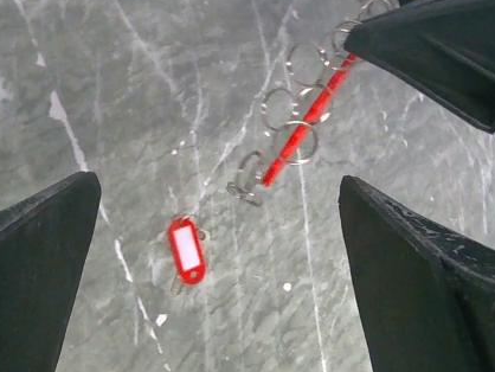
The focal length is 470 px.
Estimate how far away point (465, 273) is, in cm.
7.5
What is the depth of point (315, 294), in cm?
39.5
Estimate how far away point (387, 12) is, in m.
0.23
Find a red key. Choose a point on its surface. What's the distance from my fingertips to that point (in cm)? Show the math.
Where the fingertips would meet: pixel (239, 188), depth ≈ 14.9 cm
Red key: pixel (186, 251), depth ≈ 34.0 cm
Ahead = object depth - fingertip depth = 34.0 - 14.9 = 19.1 cm
Right of the fingertips ≈ -3.7 cm
Down from the fingertips ≈ 7.1 cm
Straight-line distance = sqrt(ahead^2 + right^2 + down^2) = sqrt(19.1^2 + (-3.7)^2 + 7.1^2) = 20.7 cm
